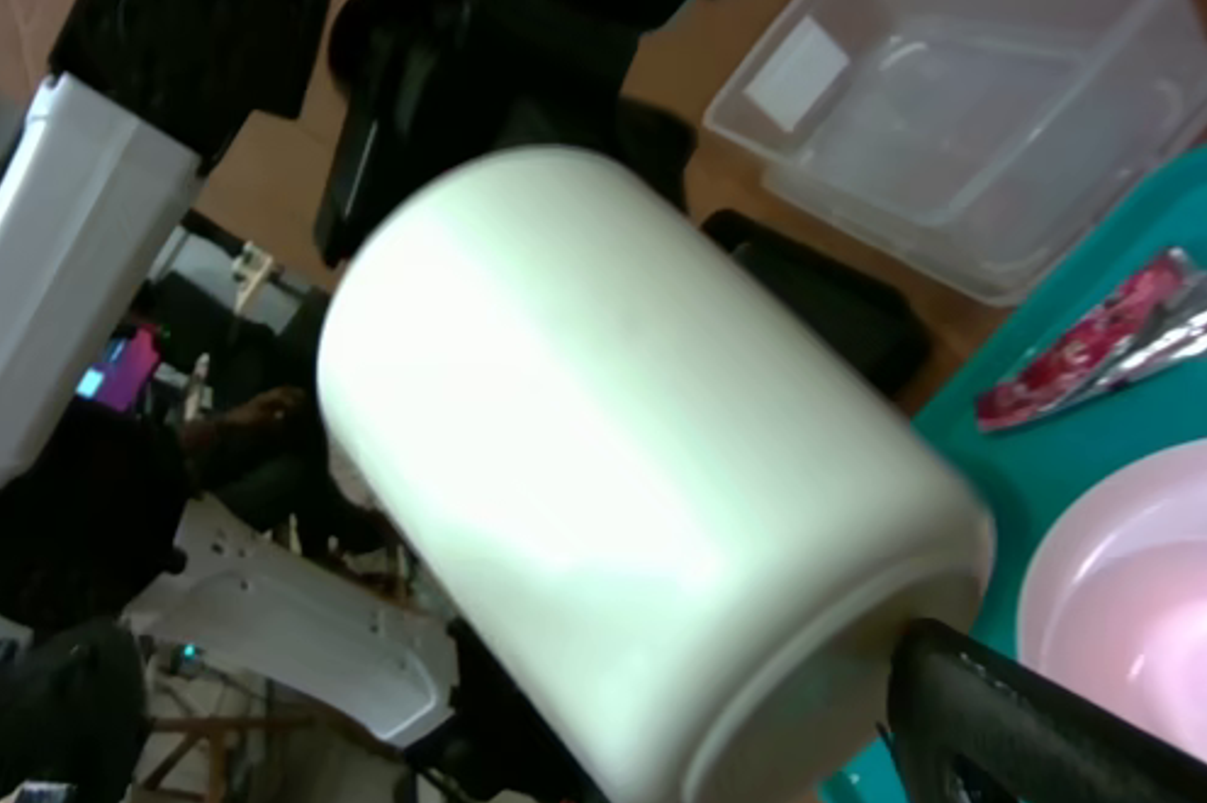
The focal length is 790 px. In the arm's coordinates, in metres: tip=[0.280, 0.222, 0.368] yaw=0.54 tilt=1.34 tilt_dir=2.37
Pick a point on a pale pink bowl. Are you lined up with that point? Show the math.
Pale pink bowl: at (1161, 582)
Where the gripper would land if lowered vertically: (537, 668)
Error right in the image ≈ 0.035 m
Error up in the image ≈ 0.146 m
Image right, in the arm's axes = (cos(yaw), sin(yaw)) = (cos(0.54), sin(0.54)) = (0.858, 0.514)
Image up, in the arm's axes = (-sin(yaw), cos(yaw)) = (-0.514, 0.858)
Move = error right · image right + error up · image up = 0.035 · (0.858, 0.514) + 0.146 · (-0.514, 0.858) = (-0.045, 0.143) m
Target = tip + move = (0.280, 0.222) + (-0.045, 0.143) = (0.235, 0.365) m
Length of the move = √((-0.045)² + 0.143²) = 0.150 m
Lined up (within 0.02 m)? 0.150 ≥ 0.02, so no
